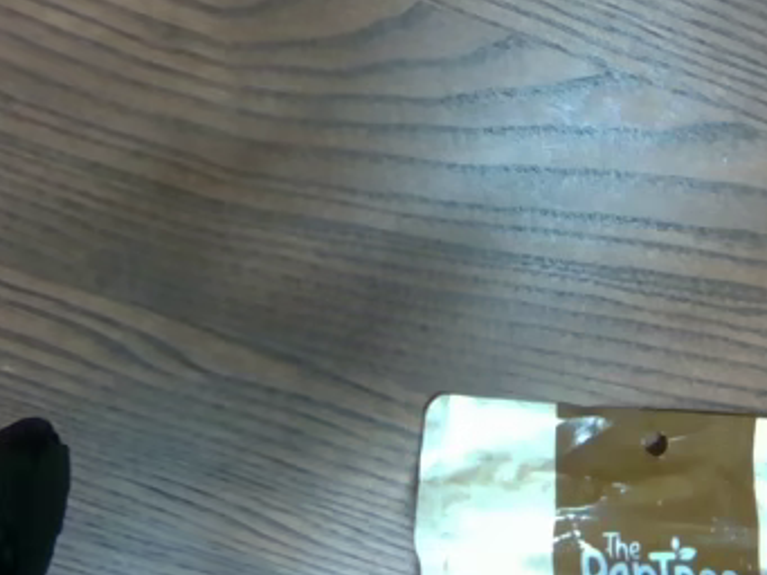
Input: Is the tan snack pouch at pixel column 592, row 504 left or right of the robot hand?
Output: Right, I think.
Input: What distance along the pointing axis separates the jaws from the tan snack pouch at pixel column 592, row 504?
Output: 11.1 centimetres in the pointing direction.
